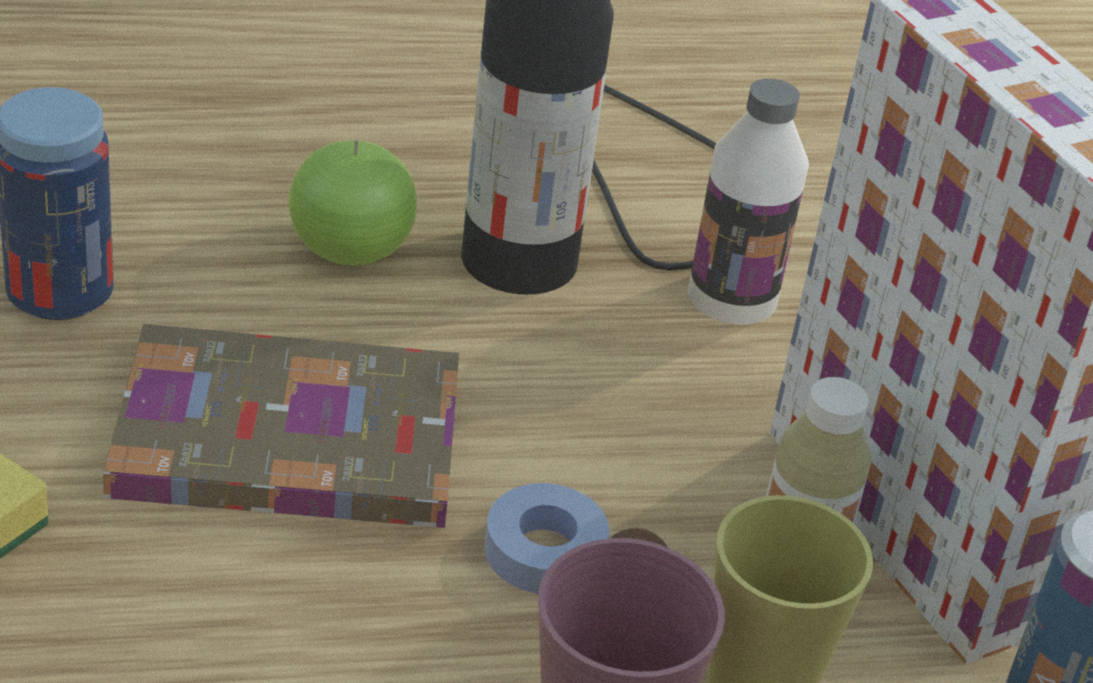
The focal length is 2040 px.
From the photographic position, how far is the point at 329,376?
46.44 inches

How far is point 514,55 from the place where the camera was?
1.185 meters

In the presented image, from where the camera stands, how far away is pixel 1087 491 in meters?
1.030

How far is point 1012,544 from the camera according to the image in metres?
1.028

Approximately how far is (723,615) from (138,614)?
1.015 ft

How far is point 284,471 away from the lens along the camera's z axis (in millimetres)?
1114

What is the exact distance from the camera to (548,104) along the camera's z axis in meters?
1.200

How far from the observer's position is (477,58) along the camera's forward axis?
1502mm

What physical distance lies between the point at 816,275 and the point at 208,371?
350mm

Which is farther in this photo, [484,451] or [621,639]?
[484,451]

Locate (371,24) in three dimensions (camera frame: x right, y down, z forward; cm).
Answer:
(-13.1, -23.7, 152.3)

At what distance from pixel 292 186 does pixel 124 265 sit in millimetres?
116

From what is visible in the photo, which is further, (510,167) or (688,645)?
(510,167)

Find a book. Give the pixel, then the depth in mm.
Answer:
[285,427], 1142 mm

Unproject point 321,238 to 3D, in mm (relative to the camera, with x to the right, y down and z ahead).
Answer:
(-139, -63, 1256)

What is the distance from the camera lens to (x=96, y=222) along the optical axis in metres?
1.188

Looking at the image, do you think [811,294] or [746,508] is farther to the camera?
[811,294]

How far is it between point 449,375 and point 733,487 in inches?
6.97
